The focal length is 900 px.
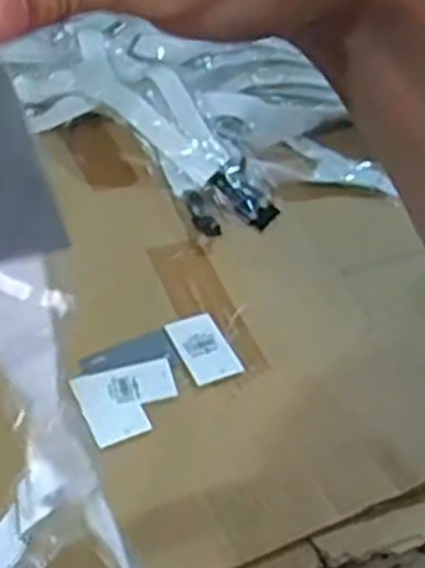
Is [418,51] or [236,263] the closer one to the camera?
[418,51]

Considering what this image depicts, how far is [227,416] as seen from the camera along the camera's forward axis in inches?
26.02

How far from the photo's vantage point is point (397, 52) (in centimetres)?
27.3

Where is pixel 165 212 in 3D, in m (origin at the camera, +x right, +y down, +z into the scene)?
(-0.043, -0.065, 0.811)

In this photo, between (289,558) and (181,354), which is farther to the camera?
(181,354)

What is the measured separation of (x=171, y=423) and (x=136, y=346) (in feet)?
0.258

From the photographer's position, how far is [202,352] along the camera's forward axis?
697mm

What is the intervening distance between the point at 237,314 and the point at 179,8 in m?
0.500

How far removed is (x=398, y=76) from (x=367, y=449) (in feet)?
1.315

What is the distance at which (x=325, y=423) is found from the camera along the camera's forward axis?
65.6cm

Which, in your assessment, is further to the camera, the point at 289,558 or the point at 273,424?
the point at 273,424

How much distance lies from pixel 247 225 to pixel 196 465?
254 mm

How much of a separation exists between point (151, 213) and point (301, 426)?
25.3cm

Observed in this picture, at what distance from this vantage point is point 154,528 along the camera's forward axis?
59.8 cm

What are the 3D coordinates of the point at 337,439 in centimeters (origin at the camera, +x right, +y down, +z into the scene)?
(8.9, 11.0, 64.4)

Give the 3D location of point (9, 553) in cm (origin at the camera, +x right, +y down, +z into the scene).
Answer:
(-10.7, 14.2, 47.3)

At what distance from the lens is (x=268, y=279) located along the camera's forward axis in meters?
0.755

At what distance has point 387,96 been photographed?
0.289 meters

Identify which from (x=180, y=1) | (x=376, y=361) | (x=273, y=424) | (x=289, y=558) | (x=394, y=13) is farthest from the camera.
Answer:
(x=376, y=361)

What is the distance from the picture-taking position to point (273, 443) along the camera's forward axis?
2.116 ft

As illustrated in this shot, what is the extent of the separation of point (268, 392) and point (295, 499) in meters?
0.093

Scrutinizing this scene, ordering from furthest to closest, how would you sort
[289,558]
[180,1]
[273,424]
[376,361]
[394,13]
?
[376,361]
[273,424]
[289,558]
[394,13]
[180,1]

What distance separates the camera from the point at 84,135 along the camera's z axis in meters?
0.924
